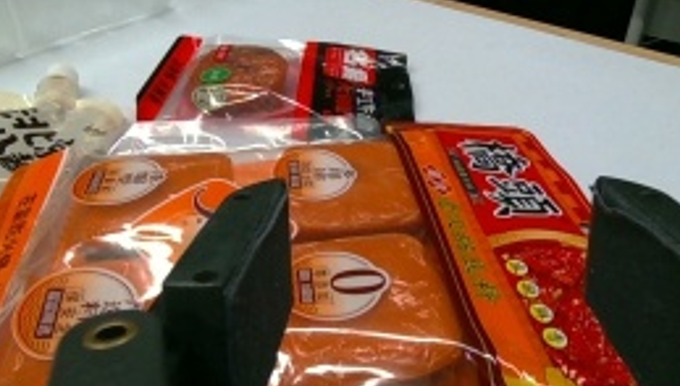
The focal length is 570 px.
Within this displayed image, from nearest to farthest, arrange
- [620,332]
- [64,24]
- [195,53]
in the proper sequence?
[620,332], [195,53], [64,24]

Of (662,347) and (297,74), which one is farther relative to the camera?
(297,74)

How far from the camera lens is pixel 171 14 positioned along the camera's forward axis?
0.47 m

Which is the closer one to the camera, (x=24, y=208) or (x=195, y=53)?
(x=24, y=208)

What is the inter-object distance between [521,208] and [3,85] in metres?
0.32

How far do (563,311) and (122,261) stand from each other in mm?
155

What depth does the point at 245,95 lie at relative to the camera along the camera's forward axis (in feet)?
1.05

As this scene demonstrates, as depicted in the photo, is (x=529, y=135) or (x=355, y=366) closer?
(x=355, y=366)

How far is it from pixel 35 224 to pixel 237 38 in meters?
0.19

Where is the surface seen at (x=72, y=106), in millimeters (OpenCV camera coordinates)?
(-148, -49, 330)

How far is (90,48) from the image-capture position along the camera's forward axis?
16.39 inches

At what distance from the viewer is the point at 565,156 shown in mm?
298

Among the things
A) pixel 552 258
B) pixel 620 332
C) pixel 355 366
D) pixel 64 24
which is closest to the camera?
pixel 620 332

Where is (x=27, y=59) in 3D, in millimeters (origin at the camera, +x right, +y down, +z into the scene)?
(-210, -91, 402)

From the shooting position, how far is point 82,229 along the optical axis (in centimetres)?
21.6

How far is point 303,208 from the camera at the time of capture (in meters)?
0.23

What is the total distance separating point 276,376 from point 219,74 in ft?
0.69

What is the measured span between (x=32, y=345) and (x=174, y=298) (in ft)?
0.45

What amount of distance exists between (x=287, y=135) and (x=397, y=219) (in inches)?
3.97

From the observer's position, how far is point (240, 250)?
77mm

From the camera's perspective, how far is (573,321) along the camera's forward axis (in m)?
0.19

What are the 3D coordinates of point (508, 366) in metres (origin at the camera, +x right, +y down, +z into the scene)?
(0.053, 0.054, 0.175)

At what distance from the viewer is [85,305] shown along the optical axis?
0.617 ft
